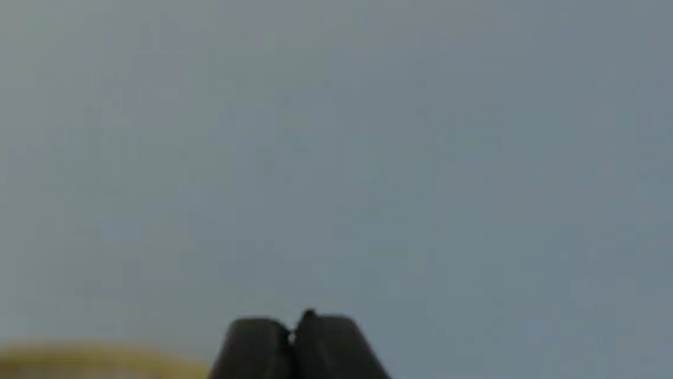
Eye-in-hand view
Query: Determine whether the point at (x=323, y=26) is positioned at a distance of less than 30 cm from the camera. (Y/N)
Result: N
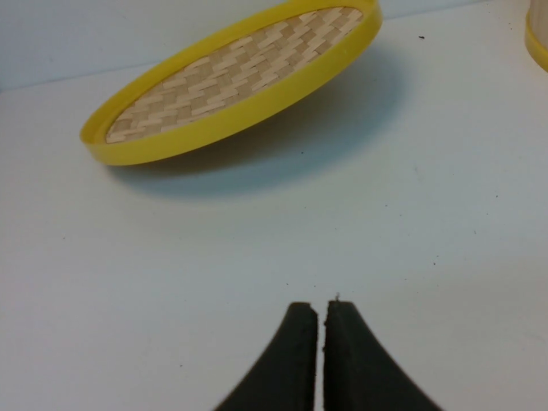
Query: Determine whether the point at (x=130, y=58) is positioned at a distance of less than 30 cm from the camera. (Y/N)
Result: N
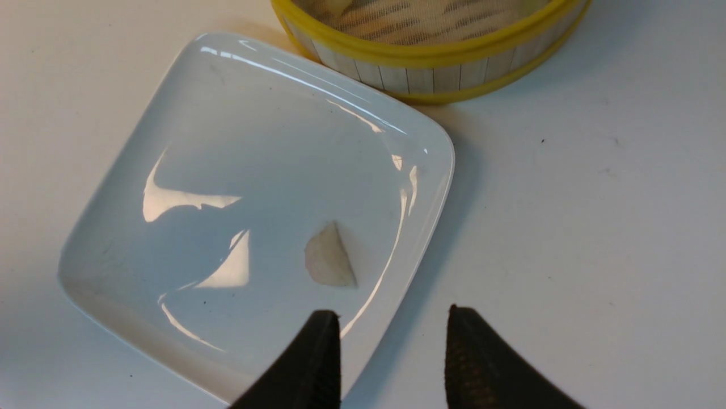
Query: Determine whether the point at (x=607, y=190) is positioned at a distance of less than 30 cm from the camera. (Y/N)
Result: N
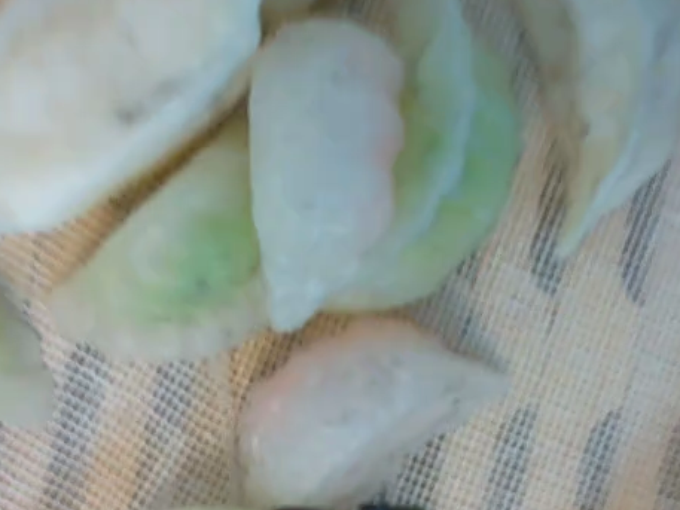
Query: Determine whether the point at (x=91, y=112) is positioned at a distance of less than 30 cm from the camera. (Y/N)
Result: Y
